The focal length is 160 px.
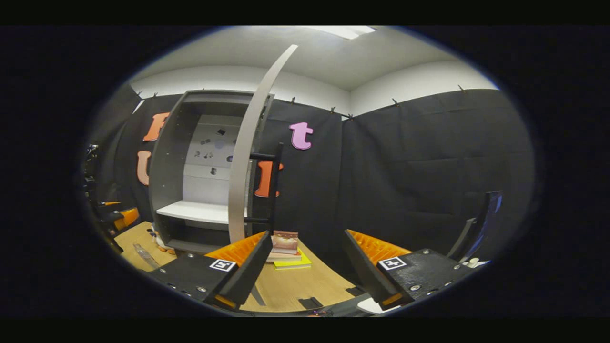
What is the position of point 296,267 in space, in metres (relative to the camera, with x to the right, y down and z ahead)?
(-0.039, 0.410, 0.496)

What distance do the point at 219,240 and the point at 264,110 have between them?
803 millimetres

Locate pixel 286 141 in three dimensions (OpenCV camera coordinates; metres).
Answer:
(-0.138, -0.273, 1.052)

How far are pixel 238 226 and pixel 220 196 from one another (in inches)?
30.28

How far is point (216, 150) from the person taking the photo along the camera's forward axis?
2.495 ft

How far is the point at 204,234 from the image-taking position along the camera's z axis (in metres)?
0.692

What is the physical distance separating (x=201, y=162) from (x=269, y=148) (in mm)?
473

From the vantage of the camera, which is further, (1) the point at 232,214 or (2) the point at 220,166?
(2) the point at 220,166

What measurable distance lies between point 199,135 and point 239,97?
0.387 meters

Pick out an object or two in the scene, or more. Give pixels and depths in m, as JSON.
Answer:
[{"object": "door", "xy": [243, 162], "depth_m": 0.137}]

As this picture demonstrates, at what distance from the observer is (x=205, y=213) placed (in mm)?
562

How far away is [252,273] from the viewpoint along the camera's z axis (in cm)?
8.0

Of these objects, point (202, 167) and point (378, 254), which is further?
point (202, 167)

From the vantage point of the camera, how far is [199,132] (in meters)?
0.713

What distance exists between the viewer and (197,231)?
69.6 cm

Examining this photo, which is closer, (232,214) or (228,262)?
(228,262)

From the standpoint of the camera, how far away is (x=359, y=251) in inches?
3.82

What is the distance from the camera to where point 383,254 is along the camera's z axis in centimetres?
8.4
